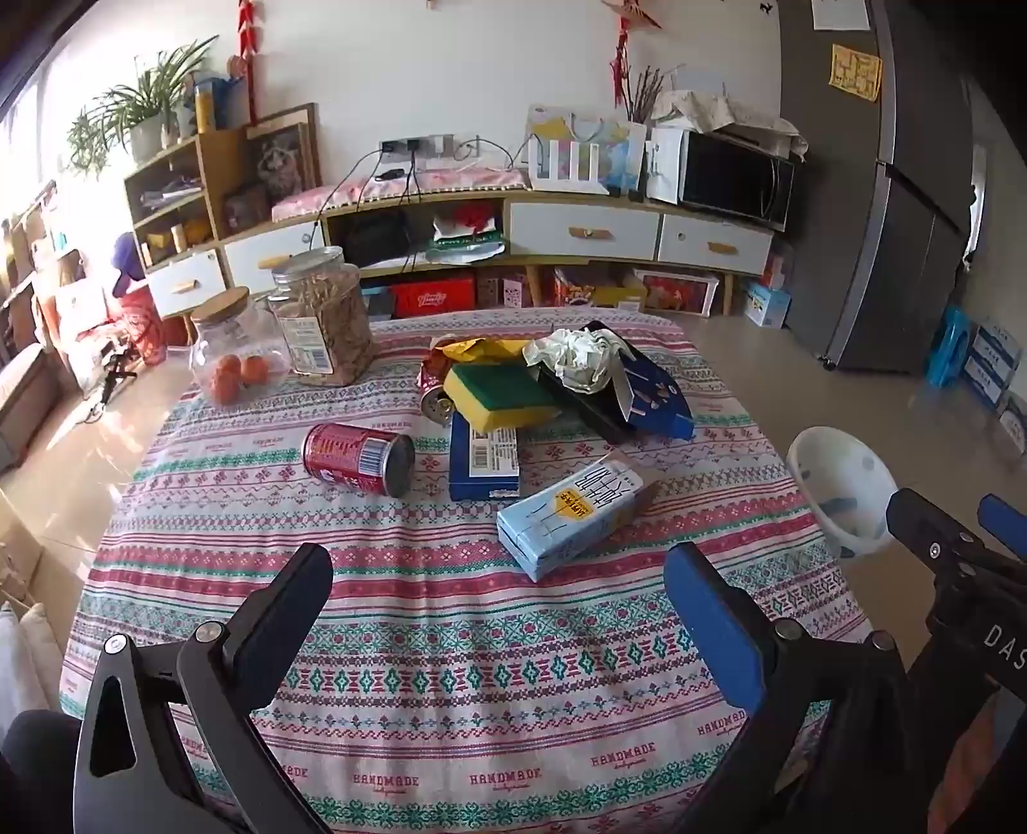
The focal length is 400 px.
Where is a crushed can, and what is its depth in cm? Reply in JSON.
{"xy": [437, 392], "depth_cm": 38.5}
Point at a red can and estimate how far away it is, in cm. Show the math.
Pixel: (357, 459)
Endpoints: (352, 487), (362, 427)
Size in the image = √((362 − 352)² + (487 − 427)²) = 61 px
Physical size ≈ 5.0 cm
Distance = focal length × physical size / size in the image = 400 × 5.0 / 61 = 32.8 cm
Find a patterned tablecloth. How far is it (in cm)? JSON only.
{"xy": [450, 648], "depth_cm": 24.1}
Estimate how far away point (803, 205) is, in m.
1.025
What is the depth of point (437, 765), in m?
0.178
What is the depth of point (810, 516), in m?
0.309
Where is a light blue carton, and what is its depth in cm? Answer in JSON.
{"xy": [569, 520], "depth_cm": 27.4}
